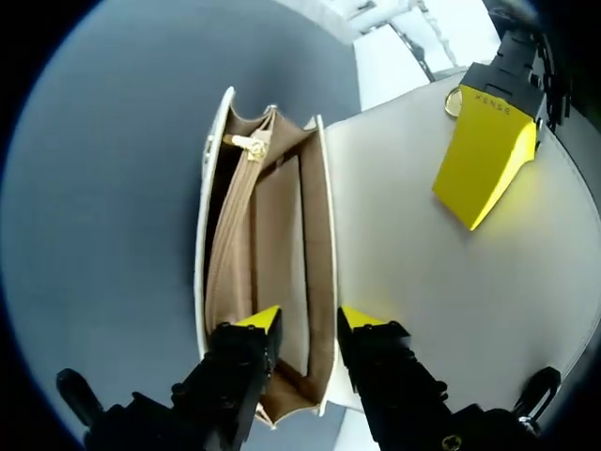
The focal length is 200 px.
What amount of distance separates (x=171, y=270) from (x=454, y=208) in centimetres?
21.1

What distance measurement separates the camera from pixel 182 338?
0.154 meters

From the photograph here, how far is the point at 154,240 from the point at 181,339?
10.5 centimetres

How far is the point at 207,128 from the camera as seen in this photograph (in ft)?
0.574

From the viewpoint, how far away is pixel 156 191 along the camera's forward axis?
14.4cm

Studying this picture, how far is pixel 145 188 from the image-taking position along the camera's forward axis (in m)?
0.136

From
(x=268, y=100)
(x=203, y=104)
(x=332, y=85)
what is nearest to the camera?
(x=203, y=104)

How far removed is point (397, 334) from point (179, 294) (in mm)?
187

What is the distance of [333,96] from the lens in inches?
12.44

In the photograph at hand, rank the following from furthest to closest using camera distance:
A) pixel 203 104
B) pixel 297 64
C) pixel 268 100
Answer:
pixel 297 64 → pixel 268 100 → pixel 203 104

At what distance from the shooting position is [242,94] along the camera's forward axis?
0.654 ft

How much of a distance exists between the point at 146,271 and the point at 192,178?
10.2 cm

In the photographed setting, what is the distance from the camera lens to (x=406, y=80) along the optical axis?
279mm

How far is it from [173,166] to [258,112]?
0.425 feet

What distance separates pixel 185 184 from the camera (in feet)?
0.540

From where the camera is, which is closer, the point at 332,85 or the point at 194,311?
the point at 194,311

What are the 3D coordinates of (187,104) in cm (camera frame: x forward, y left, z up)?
(15.5, 13.6, 14.2)

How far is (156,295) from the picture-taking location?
0.141 meters

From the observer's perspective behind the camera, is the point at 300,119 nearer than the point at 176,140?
No

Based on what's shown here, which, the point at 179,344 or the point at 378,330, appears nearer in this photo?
the point at 378,330

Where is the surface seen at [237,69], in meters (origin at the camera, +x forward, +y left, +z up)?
(0.188, 0.100, 0.224)

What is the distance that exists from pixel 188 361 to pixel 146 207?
16.5 cm

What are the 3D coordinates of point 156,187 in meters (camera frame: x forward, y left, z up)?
(0.144, 0.146, 0.044)
